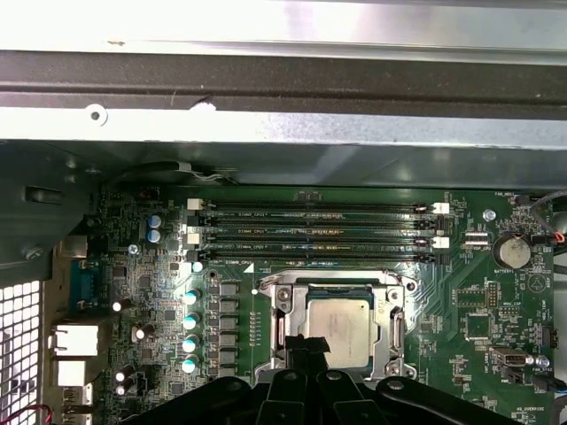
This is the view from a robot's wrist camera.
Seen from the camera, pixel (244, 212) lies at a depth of 22.1 cm.
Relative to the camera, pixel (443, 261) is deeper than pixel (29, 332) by 3.2 cm.
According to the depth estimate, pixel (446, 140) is 7.6 cm from the camera.
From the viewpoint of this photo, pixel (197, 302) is 22.0 cm away.
